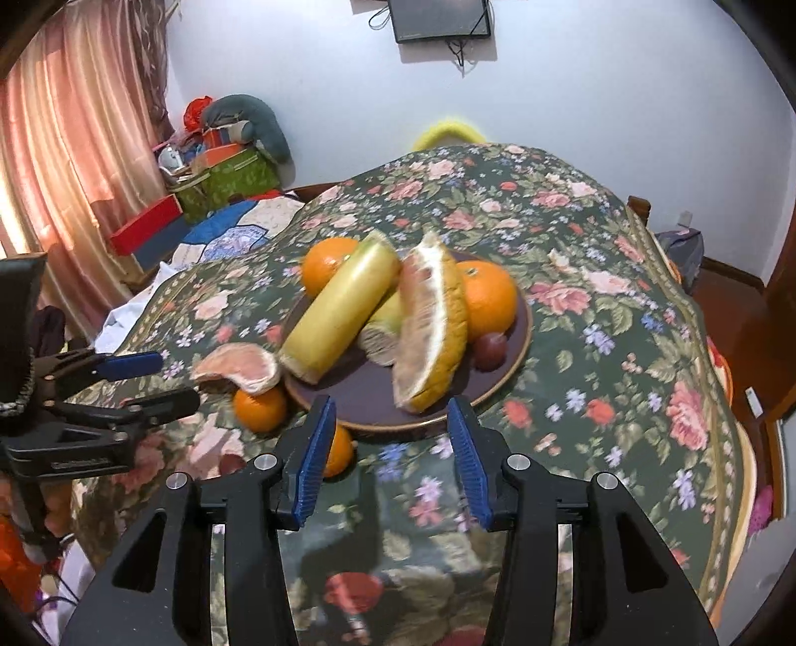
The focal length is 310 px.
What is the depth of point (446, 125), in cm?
113.0
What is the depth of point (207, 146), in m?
1.204
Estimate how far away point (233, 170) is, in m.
1.256
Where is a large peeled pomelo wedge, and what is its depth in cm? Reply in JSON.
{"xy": [432, 342], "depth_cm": 15.9}
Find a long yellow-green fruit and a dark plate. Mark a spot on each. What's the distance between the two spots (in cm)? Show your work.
Long yellow-green fruit: pixel (344, 306), depth ≈ 19.9 cm
Dark plate: pixel (360, 386), depth ≈ 20.3 cm
Difference in the image plane ≈ 5.5 cm
Depth difference = 20.3 - 19.9 = 0.4 cm
Straight-line distance = √(difference in the image plane² + depth difference²) = √(5.5² + 0.4²) = 5.5 cm
